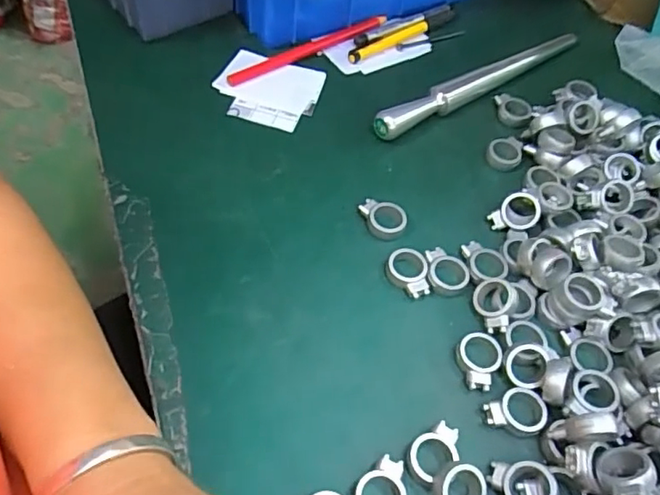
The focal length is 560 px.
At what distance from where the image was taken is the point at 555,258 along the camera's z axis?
34.5cm

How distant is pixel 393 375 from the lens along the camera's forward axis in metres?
0.326

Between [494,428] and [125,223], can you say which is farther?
[125,223]

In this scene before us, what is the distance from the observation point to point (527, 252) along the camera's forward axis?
358 millimetres

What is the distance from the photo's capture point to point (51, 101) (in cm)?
151.3

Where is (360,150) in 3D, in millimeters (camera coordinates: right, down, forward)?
(23, -73, 422)

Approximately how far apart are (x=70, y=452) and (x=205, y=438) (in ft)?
0.290

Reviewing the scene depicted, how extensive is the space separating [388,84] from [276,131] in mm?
115

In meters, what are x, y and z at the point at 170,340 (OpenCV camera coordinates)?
(-0.092, 0.053, 0.322)

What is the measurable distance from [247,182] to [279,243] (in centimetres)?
5.7

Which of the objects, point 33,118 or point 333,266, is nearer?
point 333,266

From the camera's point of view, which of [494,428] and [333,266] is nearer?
[494,428]

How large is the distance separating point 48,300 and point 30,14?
67.90 inches

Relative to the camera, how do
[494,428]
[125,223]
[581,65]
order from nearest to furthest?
[494,428], [125,223], [581,65]

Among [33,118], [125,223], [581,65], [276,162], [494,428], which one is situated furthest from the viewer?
[33,118]

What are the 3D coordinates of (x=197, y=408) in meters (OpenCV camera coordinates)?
(-0.072, 0.087, 0.300)

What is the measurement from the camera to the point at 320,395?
0.313m

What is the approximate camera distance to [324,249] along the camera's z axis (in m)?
0.373

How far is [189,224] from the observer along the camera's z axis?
0.370 m

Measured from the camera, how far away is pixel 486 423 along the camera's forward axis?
0.311 meters

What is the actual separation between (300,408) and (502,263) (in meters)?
0.162

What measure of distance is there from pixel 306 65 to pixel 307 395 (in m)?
0.283

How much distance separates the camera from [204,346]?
0.322m
